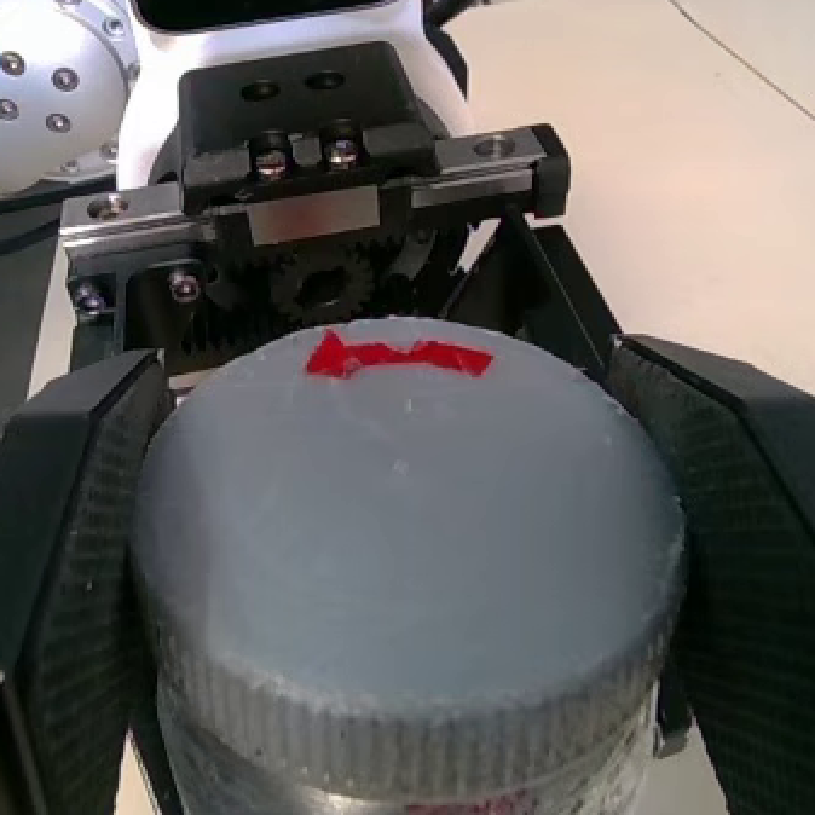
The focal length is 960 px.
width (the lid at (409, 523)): 4.3 cm.
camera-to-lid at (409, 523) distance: 7.6 cm.
